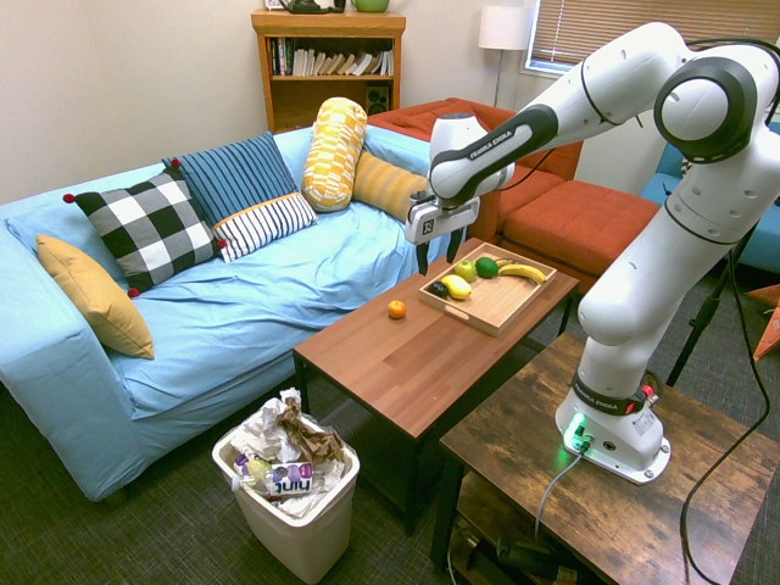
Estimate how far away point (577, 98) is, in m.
0.712
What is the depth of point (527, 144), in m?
0.756
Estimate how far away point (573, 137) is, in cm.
75.2
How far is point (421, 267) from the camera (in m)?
1.112
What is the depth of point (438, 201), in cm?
100.8
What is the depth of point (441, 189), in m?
0.871
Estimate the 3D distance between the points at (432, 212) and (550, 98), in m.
0.344
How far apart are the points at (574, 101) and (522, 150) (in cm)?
9.9
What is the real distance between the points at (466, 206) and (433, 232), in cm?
10.6
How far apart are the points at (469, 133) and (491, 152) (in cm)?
14.7
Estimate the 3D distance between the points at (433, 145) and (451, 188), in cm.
15.1
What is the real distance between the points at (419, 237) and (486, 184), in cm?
19.6
